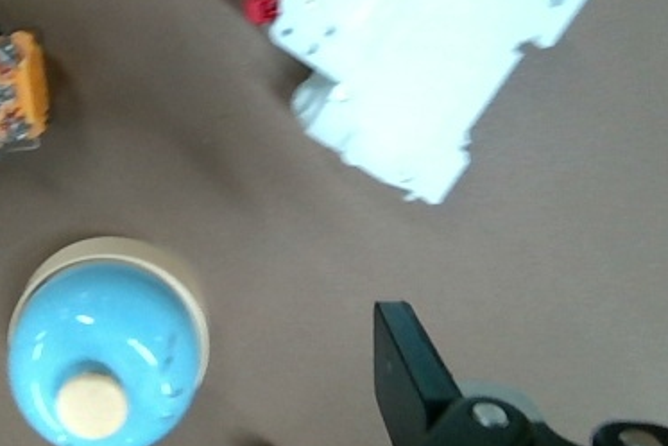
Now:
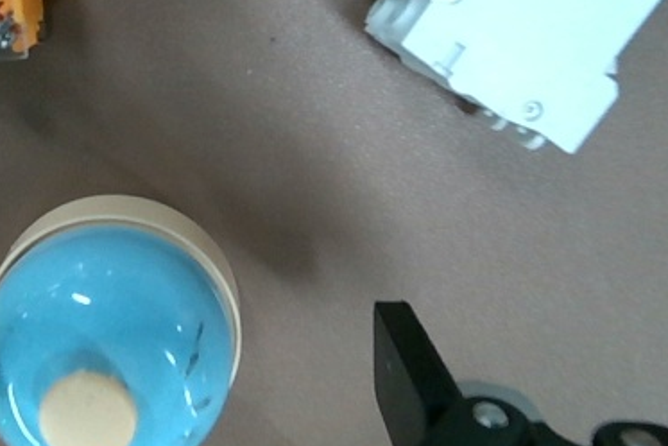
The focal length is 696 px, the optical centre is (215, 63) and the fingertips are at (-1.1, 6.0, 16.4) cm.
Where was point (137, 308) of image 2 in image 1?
[126, 325]
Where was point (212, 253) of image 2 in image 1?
[182, 278]
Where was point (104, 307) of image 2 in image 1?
[102, 324]
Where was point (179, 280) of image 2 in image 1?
[157, 302]
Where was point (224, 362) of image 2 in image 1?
[193, 362]
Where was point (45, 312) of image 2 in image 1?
[58, 330]
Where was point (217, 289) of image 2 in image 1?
[186, 307]
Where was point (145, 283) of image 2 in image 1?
[132, 306]
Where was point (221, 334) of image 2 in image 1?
[190, 340]
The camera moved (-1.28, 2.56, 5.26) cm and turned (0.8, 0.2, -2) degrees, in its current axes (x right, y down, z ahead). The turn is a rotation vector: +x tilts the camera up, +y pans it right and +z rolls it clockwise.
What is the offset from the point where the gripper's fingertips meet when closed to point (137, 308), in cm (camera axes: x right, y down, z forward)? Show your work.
Match in image 1: (126, 325)
Lens distortion: small
With the camera's turn undone = (126, 325) rotated by (-0.8, -0.2, 2) degrees = (114, 333)
Shift in y = 333 - 308 = 25 px
Pixels from centre = 333 - 63 = 270 px
Depth = (focal length × move down - pixels from centre × move ahead) / shift = (696 × 2.56 - 270 × 5.26) / 25 = (1781.76 - 1420.2) / 25 = 361.56 / 25 = 14.5 cm
Right of the camera = (x - centre x) × depth / focal length = (137 - 215) × 14.5 / 696 = -1.6 cm
Down from the camera = (y - centre y) × depth / focal length = (308 - 63) × 14.5 / 696 = 5.1 cm
From the fingertips = (right, down, depth) - fingertips = (-1.6, 5.1, 14.5) - (-1.1, 6.0, 16.4) = (-0.5, -0.9, -1.9) cm
Between the fingers? maybe
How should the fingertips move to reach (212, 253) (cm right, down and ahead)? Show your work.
Match in image 1: (182, 278)
Lens distortion: small
With the camera's turn undone = (182, 278) rotated by (-0.8, -0.2, 2) degrees = (172, 287)
Shift in x = 172 - 212 = -40 px
Pixels from centre = 172 - 215 = -43 px
Depth = (focal length × move right - pixels from centre × move ahead) / shift = (696 × (-1.28) - (-43) × 5.26) / (-40) = (-890.88 - (-226.18)) / (-40) = -664.7 / (-40) = 16.6 cm
Right of the camera = (x - centre x) × depth / focal length = (212 - 215) × 16.6 / 696 = -0.1 cm
Down from the camera = (y - centre y) × depth / focal length = (253 - 63) × 16.6 / 696 = 4.5 cm
From the fingertips = (right, down, depth) - fingertips = (-0.1, 4.5, 16.6) - (-1.1, 6.0, 16.4) = (1.0, -1.5, 0.2) cm
Between the fingers? maybe
